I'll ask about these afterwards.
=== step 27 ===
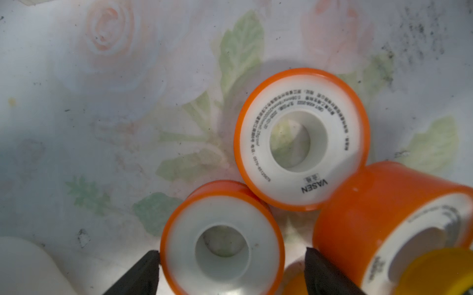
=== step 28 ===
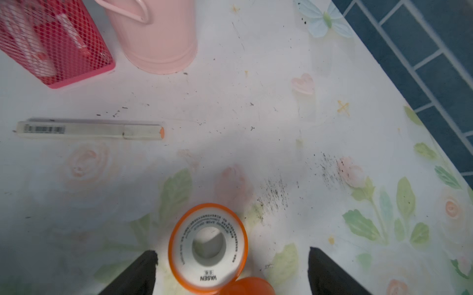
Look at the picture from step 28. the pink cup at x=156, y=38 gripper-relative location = Left 0.07 m; up 0.11 m; forward 0.12 m.
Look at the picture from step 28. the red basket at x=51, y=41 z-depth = 0.14 m.
